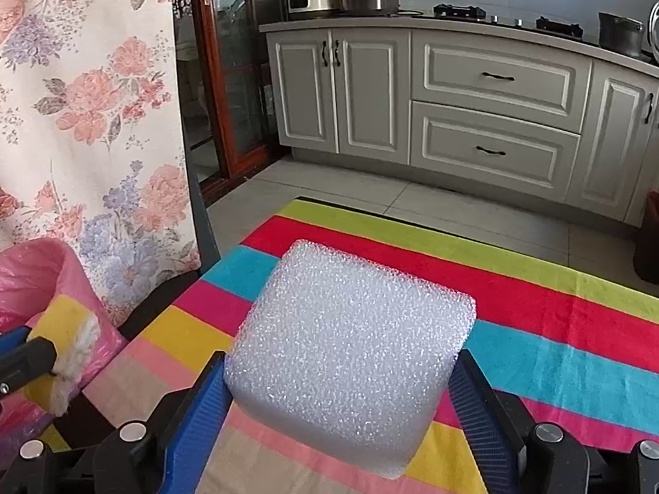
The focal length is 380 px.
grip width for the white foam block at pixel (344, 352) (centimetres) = 6.5
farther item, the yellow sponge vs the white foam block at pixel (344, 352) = yellow sponge
